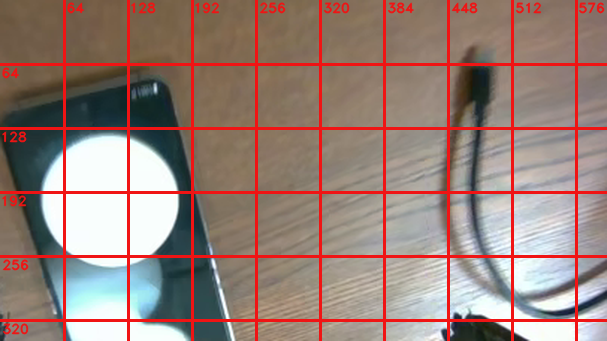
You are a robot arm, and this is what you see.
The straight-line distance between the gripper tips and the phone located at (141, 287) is five inches.
